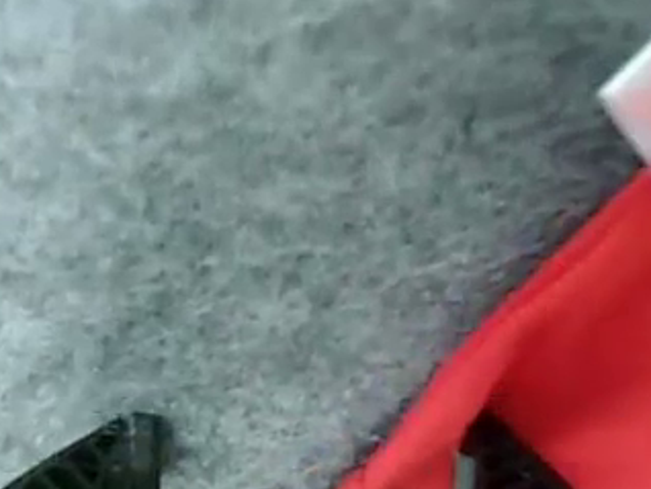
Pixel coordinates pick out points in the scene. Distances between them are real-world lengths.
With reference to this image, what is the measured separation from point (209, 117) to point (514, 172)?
0.109ft

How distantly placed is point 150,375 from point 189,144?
31 millimetres

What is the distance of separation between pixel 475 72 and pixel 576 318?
0.033 meters

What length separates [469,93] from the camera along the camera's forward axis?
3.82 inches

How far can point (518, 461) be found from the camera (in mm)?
112

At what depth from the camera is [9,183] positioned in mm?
95

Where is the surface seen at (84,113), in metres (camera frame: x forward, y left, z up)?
(0.092, 0.024, 0.013)

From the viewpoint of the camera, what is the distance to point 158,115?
9.3cm

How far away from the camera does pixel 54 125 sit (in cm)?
9.2

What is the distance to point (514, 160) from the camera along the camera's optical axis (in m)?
0.102

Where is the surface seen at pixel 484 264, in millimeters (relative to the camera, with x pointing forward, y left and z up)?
(108, -18, -2)

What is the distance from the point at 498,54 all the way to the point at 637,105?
15 mm

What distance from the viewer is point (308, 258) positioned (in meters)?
0.105

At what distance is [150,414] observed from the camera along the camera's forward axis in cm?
11.4

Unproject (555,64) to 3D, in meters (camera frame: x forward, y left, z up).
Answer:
(0.097, -0.023, 0.018)

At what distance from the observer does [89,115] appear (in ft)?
0.303

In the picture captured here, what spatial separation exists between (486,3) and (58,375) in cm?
6.3
